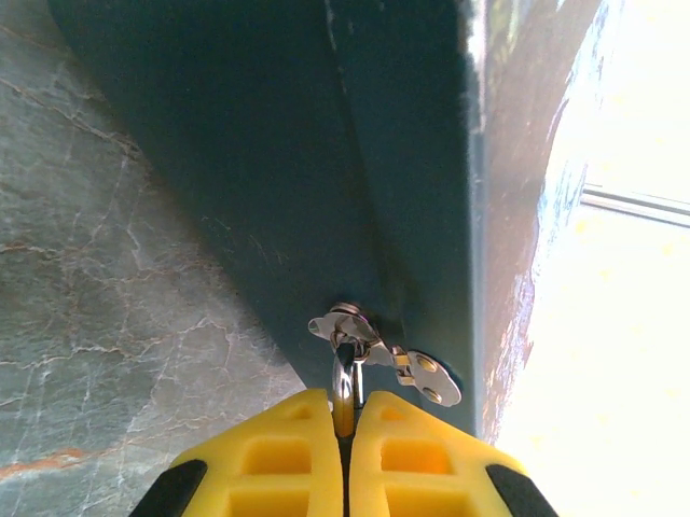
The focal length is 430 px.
Are my fingertips within 10 cm of the blue box at (323, 162)? True or false?
true
I want to touch the metal hasp at (380, 350). How should I move, in my own frame?
Travel 0.8 cm to the right, 1.2 cm up and 0.8 cm forward.
